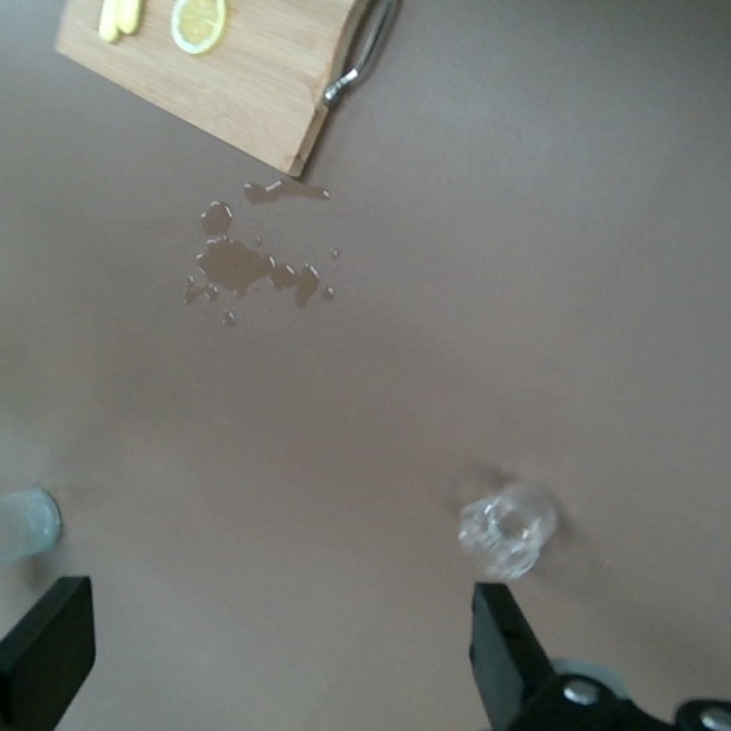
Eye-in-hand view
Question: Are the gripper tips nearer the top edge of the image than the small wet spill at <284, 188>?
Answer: no

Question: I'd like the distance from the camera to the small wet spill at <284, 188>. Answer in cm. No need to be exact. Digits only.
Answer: 53

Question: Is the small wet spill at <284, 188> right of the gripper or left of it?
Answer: left

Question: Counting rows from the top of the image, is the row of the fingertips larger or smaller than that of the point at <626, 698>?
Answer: smaller

